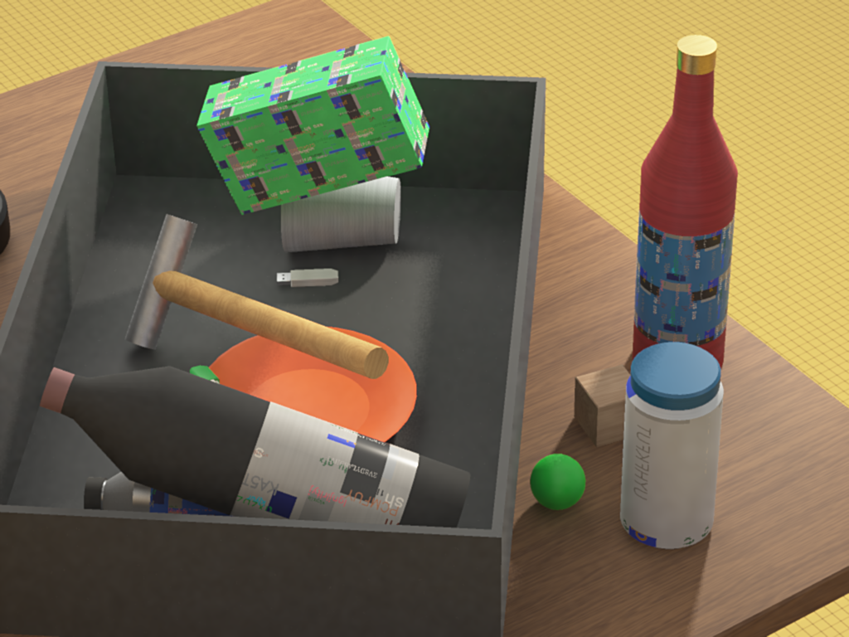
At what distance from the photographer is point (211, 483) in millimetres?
1790

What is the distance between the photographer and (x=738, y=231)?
11.629 ft

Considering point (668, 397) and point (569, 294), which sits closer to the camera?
point (668, 397)

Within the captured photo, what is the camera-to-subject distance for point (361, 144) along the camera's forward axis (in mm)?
2074

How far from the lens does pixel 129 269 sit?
218.7 centimetres

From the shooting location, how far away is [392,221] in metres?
2.16

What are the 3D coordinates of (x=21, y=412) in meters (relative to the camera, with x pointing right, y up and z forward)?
(-0.318, -0.074, 1.981)

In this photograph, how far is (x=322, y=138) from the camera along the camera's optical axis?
2.07 metres

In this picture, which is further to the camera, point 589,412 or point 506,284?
point 506,284

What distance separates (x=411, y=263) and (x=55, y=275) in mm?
315

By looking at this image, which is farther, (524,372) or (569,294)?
(569,294)

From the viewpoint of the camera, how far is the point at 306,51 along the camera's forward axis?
2.48 meters

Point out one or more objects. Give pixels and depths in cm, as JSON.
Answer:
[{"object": "ball", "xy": [557, 482], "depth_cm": 190.8}, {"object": "bottle", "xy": [686, 216], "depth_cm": 195.3}]

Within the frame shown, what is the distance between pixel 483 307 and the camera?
7.014 feet

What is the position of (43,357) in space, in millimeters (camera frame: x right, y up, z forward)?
(-311, -32, 2047)

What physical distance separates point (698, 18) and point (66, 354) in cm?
211.7

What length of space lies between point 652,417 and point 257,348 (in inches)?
15.63

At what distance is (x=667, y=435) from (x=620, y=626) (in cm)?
14.4
